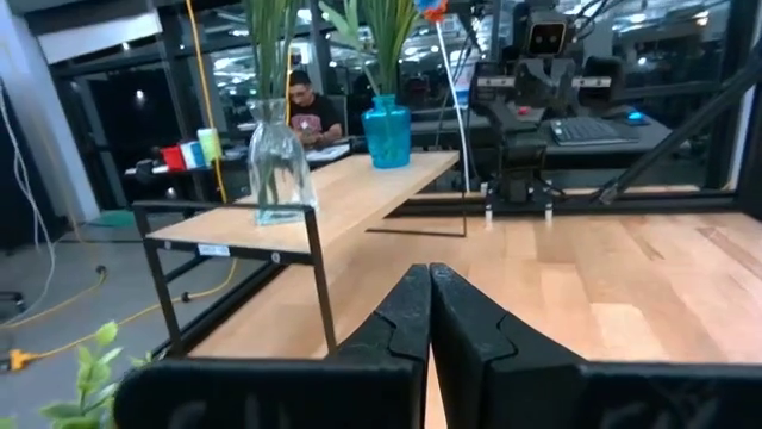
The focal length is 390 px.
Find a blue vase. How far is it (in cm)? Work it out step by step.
Location: (387, 118)
Opposite edges: (366, 132), (410, 132)
Span in pixels = 410 - 366 = 44 px
Actual span ≈ 6.3 cm
Depth = focal length * actual span / span in pixels = 390 * 6.3 / 44 = 55.8 cm
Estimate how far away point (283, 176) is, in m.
0.353
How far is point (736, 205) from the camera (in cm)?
63.4
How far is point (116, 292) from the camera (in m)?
2.633
